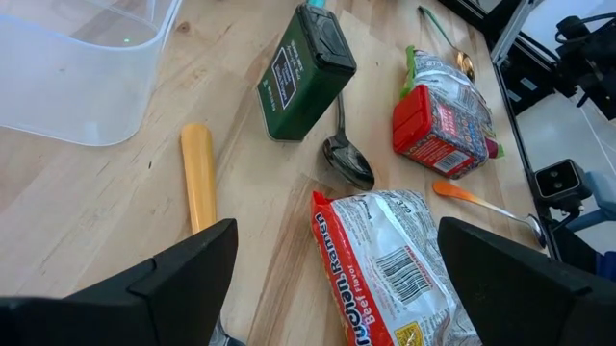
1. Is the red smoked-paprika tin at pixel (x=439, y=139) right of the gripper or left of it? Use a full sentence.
Aligning the TCP with the red smoked-paprika tin at pixel (x=439, y=139) requires a shift to the right.
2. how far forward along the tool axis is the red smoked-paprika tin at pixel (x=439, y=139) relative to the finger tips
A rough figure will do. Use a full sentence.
Along the tool axis, the red smoked-paprika tin at pixel (x=439, y=139) sits beyond the tool tip by 18 cm.
